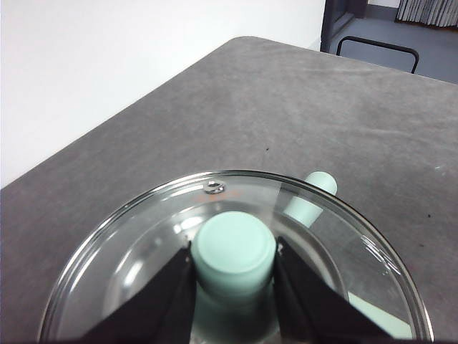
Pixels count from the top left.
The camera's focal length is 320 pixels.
Q: Which horizontal direction must the lid itself travel to be centred in the picture?
A: right
Q: Taking the mint-green knob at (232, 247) as the fixed target, in which direction, right or left, must the lid travel within the frame?
A: right
Q: Is the mint-green knob less than 4 cm wide? Answer yes or no.
A: yes
Q: If the lid were pushed to the mint-green knob, would it move closer to the viewer or farther from the viewer?
A: closer
